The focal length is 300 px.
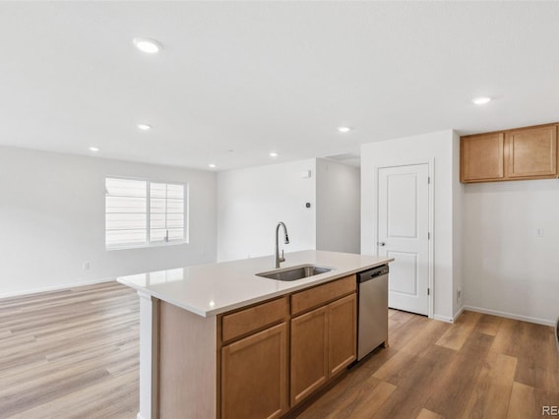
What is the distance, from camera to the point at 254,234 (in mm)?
6657

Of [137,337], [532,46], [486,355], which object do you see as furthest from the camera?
[137,337]

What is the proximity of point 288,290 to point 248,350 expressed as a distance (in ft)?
1.34

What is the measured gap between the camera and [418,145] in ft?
12.4

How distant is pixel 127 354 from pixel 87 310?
174cm

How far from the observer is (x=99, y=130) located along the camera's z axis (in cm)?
381

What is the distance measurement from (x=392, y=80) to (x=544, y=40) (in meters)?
0.89

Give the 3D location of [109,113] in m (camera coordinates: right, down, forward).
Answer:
(-1.73, -0.98, 3.16)

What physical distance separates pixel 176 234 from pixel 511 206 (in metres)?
6.27

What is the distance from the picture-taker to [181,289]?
179 cm

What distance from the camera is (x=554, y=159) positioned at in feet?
10.3

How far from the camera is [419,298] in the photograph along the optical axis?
3810 millimetres

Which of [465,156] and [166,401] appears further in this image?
[465,156]

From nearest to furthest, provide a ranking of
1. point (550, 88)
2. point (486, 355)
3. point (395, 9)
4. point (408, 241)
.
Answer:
point (395, 9), point (550, 88), point (486, 355), point (408, 241)

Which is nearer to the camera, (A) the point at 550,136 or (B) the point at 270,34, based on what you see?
(B) the point at 270,34

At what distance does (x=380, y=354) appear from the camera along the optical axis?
9.19ft

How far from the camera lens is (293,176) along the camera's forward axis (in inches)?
231

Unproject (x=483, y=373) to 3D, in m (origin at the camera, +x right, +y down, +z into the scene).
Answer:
(1.69, 1.35, 2.42)

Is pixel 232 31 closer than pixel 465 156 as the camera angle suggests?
Yes

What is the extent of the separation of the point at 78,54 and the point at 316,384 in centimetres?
271

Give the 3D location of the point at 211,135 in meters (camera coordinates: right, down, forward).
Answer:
(-0.89, -0.97, 3.98)

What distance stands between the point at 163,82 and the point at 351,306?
234cm

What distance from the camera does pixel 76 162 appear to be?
5504 millimetres
